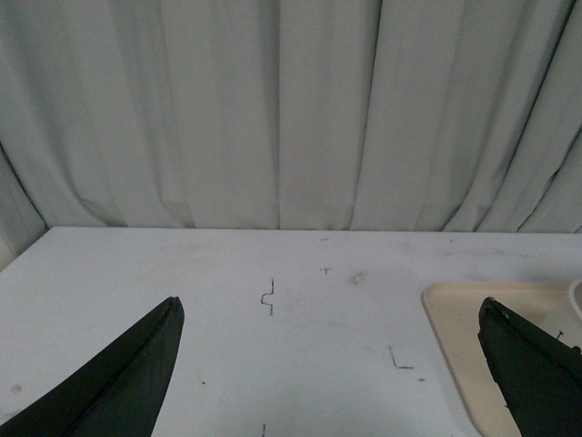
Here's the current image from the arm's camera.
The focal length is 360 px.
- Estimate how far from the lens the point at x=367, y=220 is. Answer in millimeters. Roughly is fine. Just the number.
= 600
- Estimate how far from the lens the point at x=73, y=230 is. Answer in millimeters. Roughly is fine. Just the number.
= 626
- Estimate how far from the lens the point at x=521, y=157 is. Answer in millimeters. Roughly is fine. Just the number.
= 518
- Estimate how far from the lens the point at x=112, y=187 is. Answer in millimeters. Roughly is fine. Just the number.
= 558
